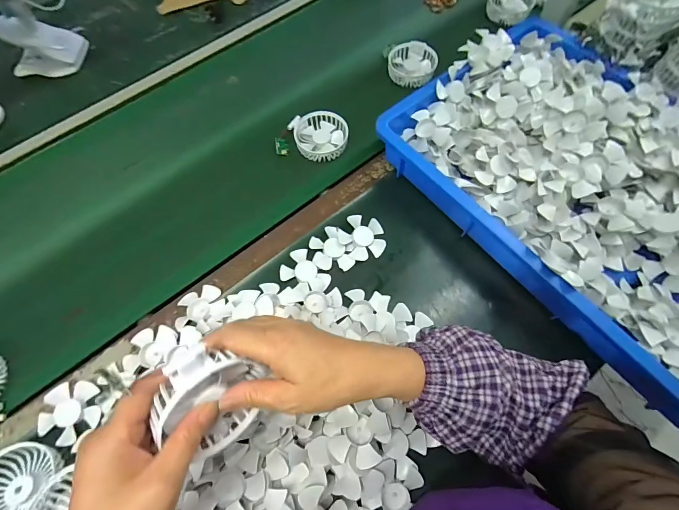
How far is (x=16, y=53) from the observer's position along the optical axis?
71.9cm

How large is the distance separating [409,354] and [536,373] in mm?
121

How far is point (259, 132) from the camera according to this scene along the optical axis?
0.637 metres

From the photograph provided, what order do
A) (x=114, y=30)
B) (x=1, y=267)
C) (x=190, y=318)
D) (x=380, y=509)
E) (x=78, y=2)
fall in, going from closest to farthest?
(x=380, y=509) → (x=190, y=318) → (x=1, y=267) → (x=114, y=30) → (x=78, y=2)

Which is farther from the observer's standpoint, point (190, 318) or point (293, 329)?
point (190, 318)

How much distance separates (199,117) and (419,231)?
0.461 meters

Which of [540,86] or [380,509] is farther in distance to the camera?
[540,86]

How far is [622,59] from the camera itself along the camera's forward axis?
543mm

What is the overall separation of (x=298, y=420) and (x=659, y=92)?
693mm

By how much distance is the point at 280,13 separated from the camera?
0.757m

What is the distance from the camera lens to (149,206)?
1.934 ft

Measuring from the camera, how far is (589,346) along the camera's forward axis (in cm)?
42.8

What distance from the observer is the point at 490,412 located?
269 millimetres

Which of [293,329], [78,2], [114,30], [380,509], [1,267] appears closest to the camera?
[293,329]

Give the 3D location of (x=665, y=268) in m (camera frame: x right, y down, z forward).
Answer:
(0.444, 0.019, 0.463)

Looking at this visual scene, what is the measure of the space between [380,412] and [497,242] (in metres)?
0.258

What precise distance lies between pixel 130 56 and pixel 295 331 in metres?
0.777

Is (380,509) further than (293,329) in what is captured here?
Yes

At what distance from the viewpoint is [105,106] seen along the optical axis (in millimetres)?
654

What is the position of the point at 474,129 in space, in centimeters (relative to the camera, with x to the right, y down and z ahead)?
(20.7, -19.3, 52.2)

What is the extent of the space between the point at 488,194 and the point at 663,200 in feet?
0.781

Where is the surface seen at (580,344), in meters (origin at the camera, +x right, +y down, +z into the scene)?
(0.311, 0.116, 0.438)

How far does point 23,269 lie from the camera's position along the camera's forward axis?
0.516 metres
